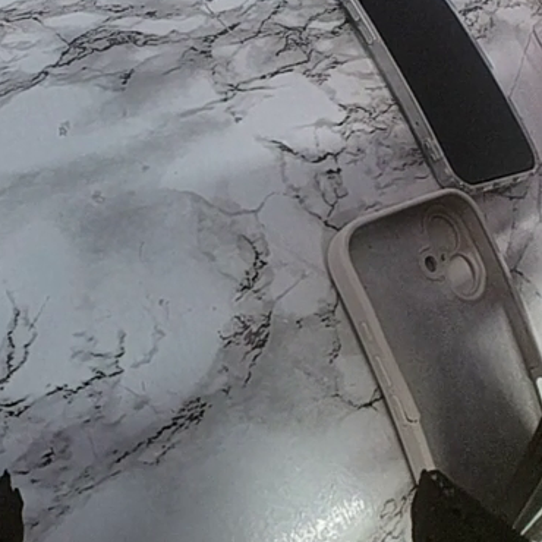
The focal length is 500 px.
Projected onto the approach axis, the distance from the fingertips to the phone seen at (468, 128) comes to 143 mm.
The case seen at (422, 279) lies ahead of the gripper tips, along the gripper axis, by 95 mm.
In the wrist camera view, aligning the jaws with the case seen at (422, 279) takes a move of 79 mm right and 4 mm up.
